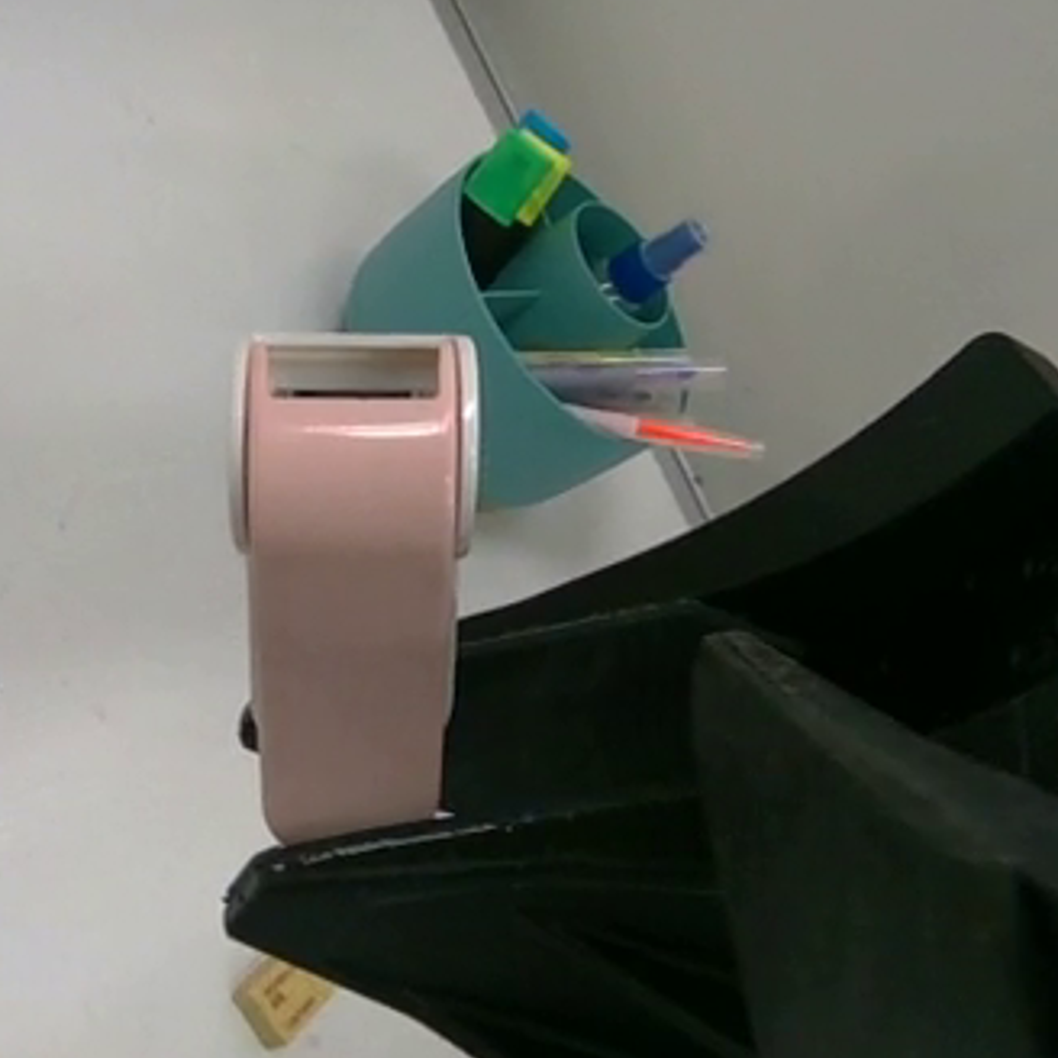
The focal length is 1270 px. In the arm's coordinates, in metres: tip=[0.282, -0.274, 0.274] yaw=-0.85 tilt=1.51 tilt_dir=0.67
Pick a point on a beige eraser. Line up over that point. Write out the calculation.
Beige eraser: pixel (279, 998)
Where the gripper would land: (331, 653)
Offset right in the image ≈ 0.168 m (measured in the arm's xy plane; from this camera angle, the point appears left of the landing spot)
Offset up in the image ≈ 0.032 m (measured in the arm's xy plane; from this camera angle, the point appears below the landing spot)
Image right, in the arm's axes = (cos(yaw), sin(yaw)) = (cos(-0.85), sin(-0.85)) = (0.660, -0.751)
Image up, in the arm's axes = (-sin(yaw), cos(yaw)) = (0.751, 0.660)
Move = offset right × image right + offset up × image up = 0.168 × (0.660, -0.751) + 0.032 × (0.751, 0.660) = (0.135, -0.105) m
Goal = tip + move = (0.282, -0.274) + (0.135, -0.105) = (0.417, -0.379) m
Length of the move = √(0.135² + (-0.105)²) = 0.171 m
Lined up already (within 0.02 m)? 0.171 ≥ 0.02, so no
